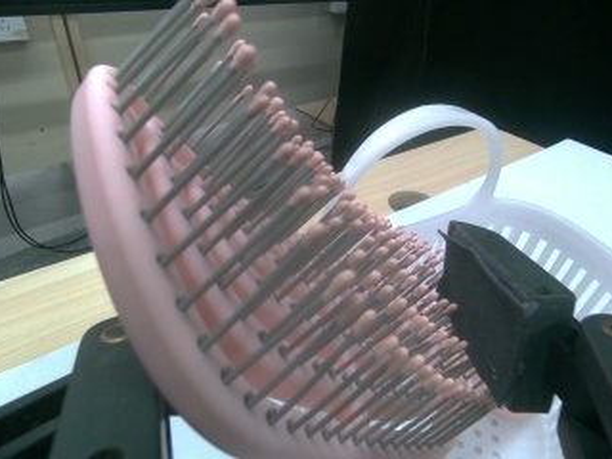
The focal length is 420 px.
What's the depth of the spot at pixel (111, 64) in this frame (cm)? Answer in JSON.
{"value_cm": 117.9}
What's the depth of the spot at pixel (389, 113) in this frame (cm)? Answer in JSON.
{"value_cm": 146.9}
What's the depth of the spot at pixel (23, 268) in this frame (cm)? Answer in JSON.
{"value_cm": 118.7}
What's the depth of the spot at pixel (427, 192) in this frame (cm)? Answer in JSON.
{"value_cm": 42.1}
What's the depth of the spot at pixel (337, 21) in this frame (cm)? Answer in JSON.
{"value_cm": 156.6}
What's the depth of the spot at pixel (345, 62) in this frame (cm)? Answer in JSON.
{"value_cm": 125.8}
